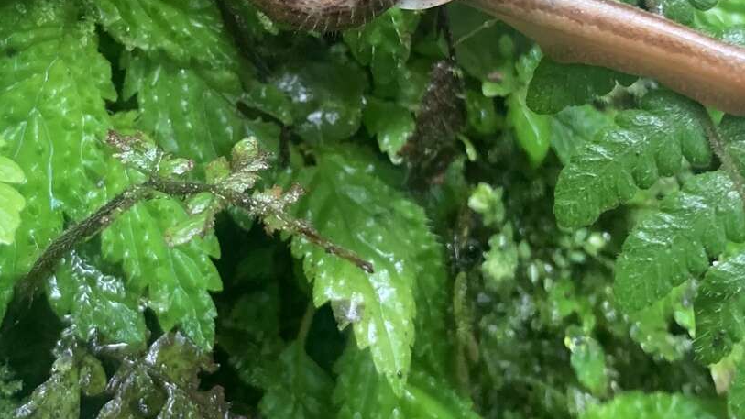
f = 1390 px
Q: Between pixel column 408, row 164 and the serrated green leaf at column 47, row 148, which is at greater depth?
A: I'd go with pixel column 408, row 164.
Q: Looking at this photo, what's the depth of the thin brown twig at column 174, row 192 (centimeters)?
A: That's 12.3 cm.
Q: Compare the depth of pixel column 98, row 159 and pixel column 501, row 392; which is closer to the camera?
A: It looks like pixel column 98, row 159 is nearer.
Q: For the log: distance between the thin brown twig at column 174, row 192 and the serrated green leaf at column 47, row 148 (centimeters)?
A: It's about 1.4 cm.
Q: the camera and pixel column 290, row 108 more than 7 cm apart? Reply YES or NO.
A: YES
